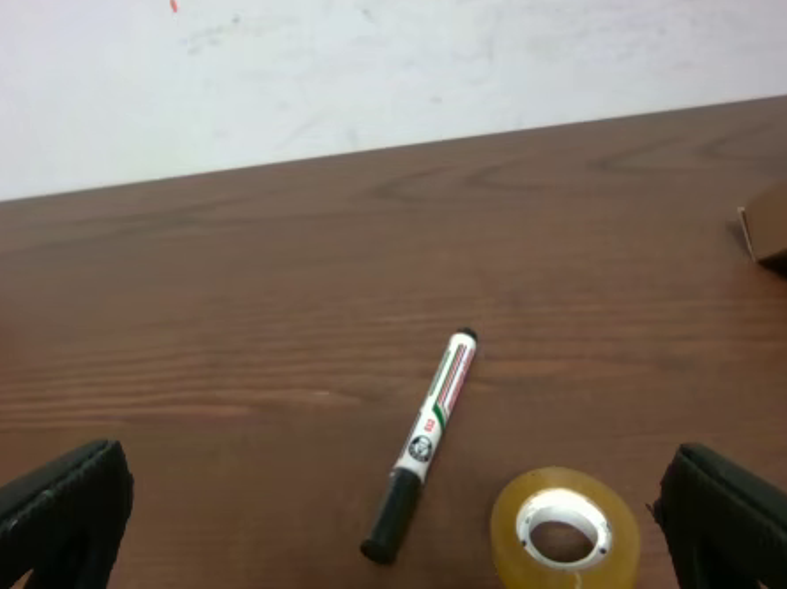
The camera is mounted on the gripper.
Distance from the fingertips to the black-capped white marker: 17 cm.
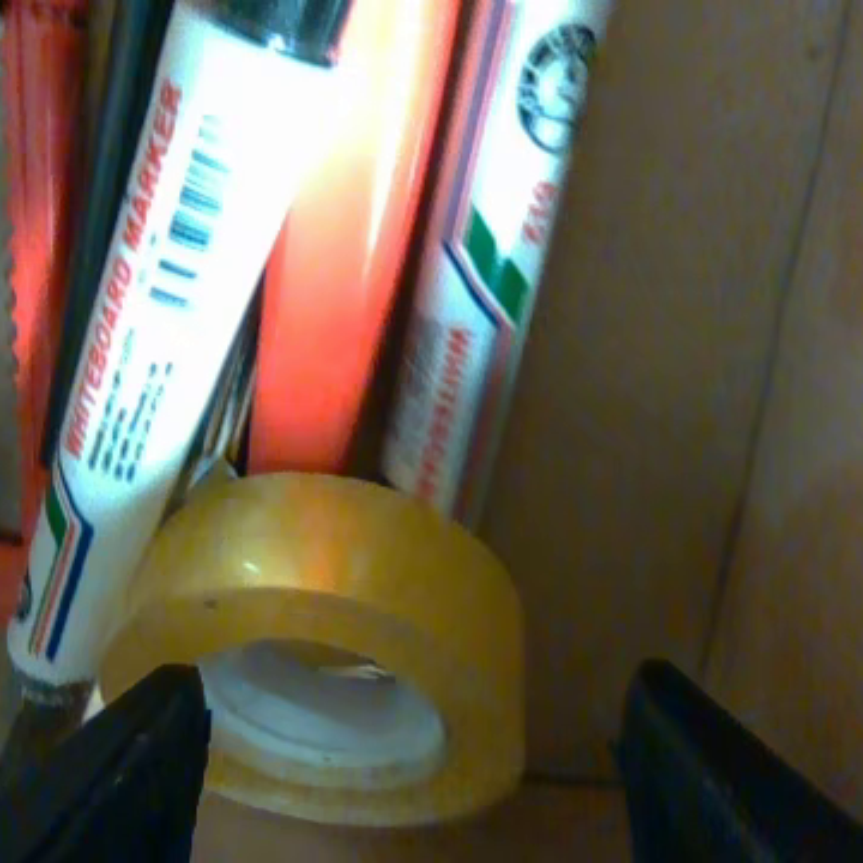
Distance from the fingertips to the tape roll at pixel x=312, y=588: 2 cm.
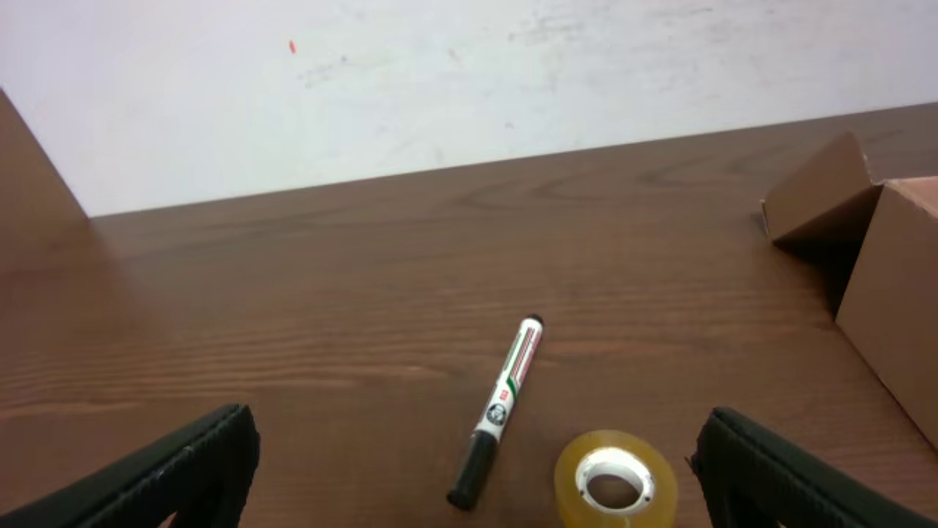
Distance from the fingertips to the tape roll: 16 cm.
